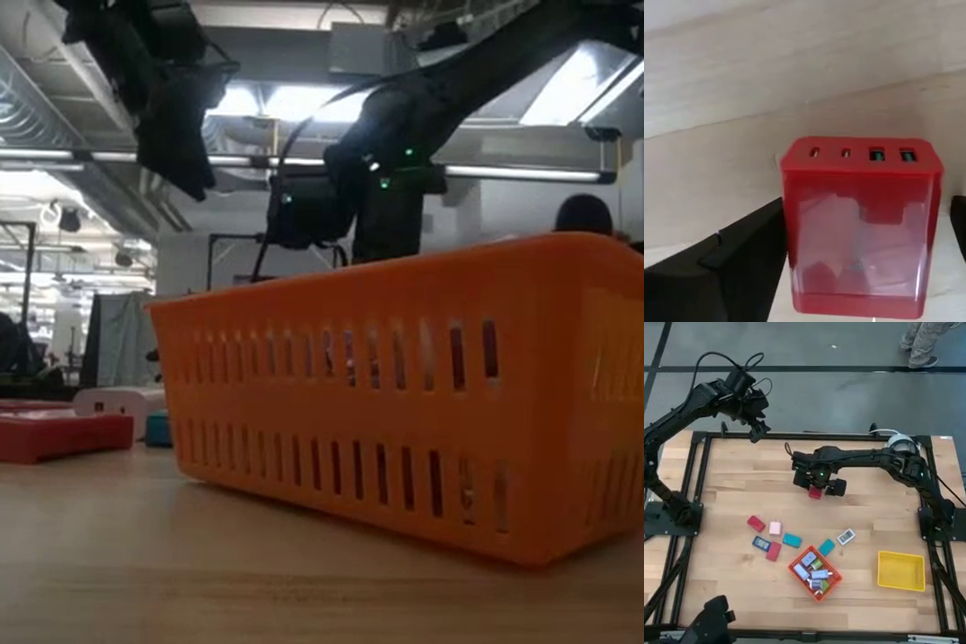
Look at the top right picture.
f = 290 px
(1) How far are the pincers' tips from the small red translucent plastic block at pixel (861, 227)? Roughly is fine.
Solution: about 28 mm
